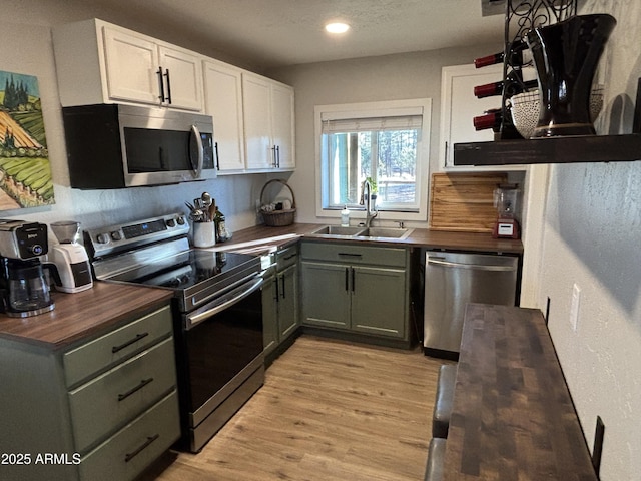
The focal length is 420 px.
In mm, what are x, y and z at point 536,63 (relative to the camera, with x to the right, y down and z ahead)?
(438, -359, 857)

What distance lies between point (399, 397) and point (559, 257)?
1528 mm

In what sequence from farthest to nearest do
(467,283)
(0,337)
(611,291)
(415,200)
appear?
(415,200) → (467,283) → (0,337) → (611,291)

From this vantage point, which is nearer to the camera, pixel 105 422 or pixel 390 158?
pixel 105 422

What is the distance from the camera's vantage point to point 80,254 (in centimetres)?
207

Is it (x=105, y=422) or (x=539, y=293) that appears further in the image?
(x=539, y=293)

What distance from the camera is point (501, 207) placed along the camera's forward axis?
10.7ft

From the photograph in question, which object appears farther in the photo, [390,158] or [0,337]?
[390,158]

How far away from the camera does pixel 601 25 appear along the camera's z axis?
0.76 m

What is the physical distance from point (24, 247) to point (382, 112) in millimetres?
2801

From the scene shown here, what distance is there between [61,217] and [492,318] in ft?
7.17

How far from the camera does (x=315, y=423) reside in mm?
2479

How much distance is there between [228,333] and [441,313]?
5.18 ft

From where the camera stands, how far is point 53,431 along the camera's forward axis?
1634 millimetres

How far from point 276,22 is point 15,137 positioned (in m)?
1.59

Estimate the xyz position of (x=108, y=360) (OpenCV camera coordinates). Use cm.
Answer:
(-88, 49, 175)

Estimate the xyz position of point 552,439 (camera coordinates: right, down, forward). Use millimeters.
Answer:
(601, 515, 1094)

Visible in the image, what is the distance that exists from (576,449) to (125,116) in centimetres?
219

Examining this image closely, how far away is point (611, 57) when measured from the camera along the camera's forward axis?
0.97m

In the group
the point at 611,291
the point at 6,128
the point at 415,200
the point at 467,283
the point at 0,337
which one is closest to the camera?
the point at 611,291

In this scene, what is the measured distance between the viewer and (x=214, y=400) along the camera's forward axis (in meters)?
2.33

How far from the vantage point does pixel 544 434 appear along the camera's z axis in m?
1.11

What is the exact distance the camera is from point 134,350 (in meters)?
1.87
